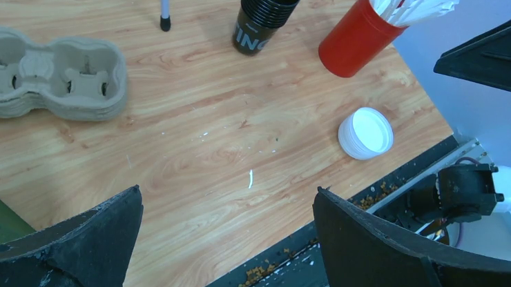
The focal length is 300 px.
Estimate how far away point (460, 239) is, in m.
0.592
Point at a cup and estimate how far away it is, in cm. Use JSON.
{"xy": [268, 6], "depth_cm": 47.4}
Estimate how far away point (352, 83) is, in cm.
66.2
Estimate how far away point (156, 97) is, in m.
0.498
